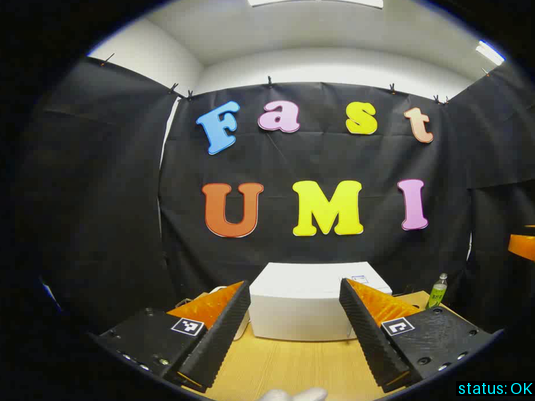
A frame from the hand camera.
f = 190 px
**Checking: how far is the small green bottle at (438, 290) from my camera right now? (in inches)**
14.2

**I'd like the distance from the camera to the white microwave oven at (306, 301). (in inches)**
15.6

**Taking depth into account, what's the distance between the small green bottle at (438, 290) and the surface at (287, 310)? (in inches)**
21.8

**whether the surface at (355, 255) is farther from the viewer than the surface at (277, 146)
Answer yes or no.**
no

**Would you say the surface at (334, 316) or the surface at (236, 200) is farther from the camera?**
surface at (236, 200)

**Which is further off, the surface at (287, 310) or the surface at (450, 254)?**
surface at (450, 254)

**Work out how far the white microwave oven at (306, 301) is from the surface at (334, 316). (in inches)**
4.0

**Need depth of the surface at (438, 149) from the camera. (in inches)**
26.2

